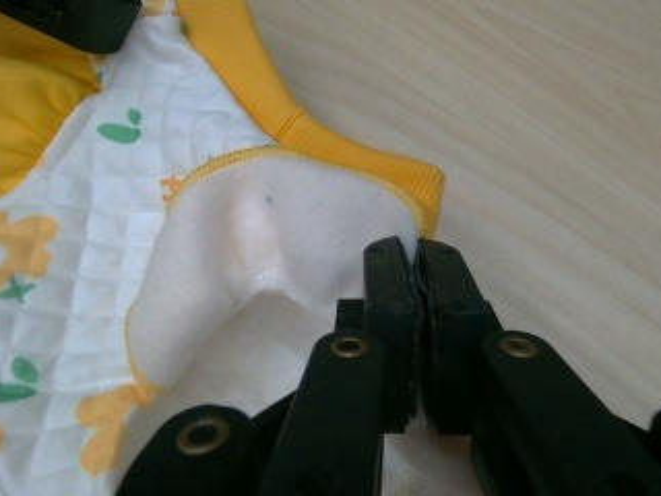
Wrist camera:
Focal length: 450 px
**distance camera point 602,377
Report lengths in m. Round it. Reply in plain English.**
In camera coordinates, point 602,377 has a depth of 0.14 m.

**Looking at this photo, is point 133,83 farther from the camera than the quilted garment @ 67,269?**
Yes

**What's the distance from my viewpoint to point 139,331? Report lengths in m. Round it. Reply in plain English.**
Point 139,331 is at a depth of 0.10 m.

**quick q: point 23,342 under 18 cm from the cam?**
Yes

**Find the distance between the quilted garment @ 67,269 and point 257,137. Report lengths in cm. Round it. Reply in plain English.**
Measured point to point, the quilted garment @ 67,269 and point 257,137 are 6 cm apart.

